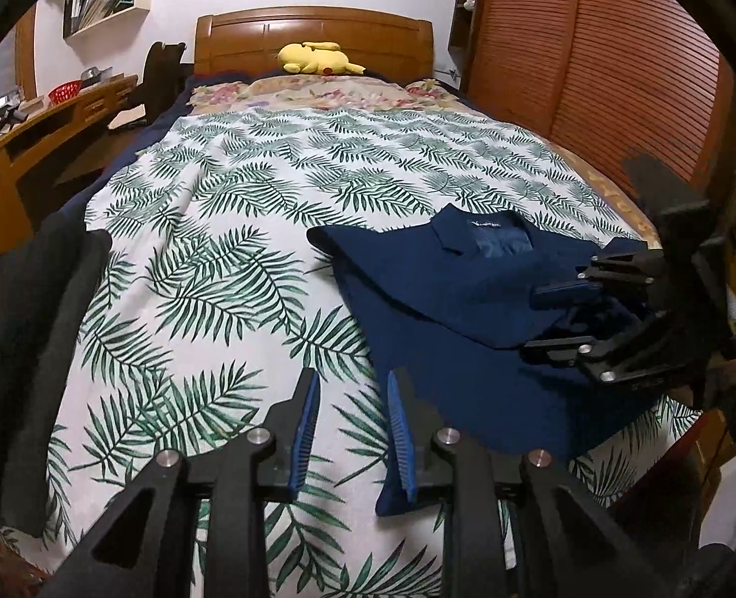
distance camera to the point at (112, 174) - 45.4 centimetres
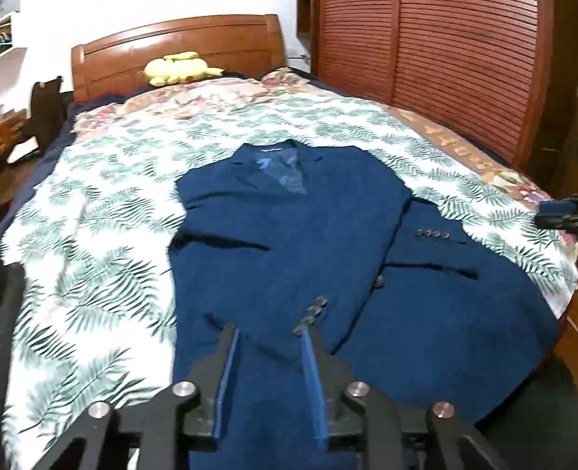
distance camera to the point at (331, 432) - 5.8 centimetres
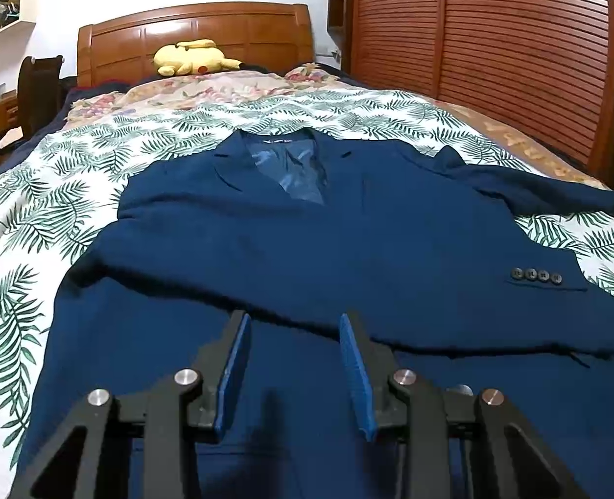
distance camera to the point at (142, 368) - 14.1 centimetres
